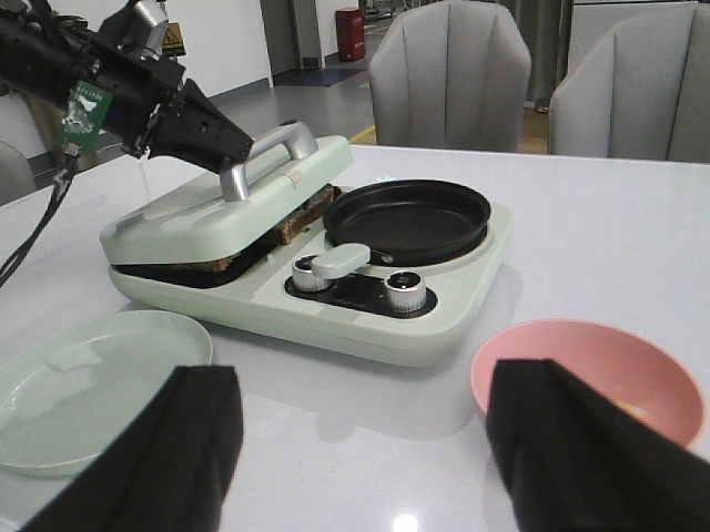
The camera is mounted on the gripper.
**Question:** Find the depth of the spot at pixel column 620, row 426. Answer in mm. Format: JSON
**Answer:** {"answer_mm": 79}

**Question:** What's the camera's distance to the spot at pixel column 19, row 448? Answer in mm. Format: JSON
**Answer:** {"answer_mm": 403}

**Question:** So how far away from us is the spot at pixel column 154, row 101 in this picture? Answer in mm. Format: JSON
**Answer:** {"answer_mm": 418}

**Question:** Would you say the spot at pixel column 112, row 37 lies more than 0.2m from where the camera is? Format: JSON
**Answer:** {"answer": true}

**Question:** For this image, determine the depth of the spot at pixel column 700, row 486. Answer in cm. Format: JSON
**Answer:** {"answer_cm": 6.6}

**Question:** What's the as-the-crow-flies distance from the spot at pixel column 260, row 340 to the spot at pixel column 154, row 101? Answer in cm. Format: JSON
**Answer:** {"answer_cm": 22.1}

